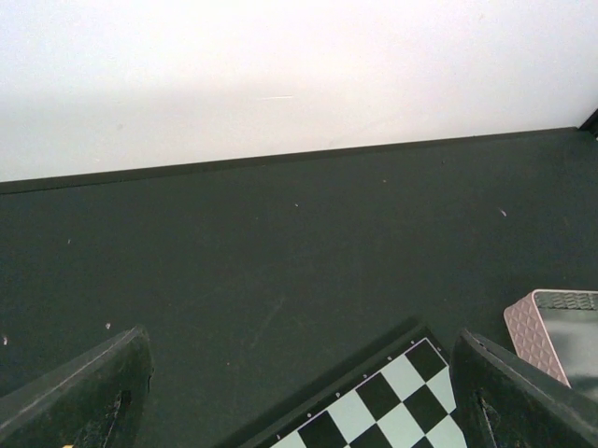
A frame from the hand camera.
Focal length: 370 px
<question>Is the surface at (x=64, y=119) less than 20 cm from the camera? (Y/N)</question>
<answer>N.</answer>
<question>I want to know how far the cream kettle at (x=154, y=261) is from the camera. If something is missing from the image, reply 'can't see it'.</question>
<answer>can't see it</answer>
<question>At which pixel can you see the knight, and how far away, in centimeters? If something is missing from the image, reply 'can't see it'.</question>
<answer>can't see it</answer>
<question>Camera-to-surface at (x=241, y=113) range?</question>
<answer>Around 46.8 cm.</answer>
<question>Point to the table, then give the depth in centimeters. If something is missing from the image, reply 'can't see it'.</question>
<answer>(x=279, y=260), 42.1 cm</answer>
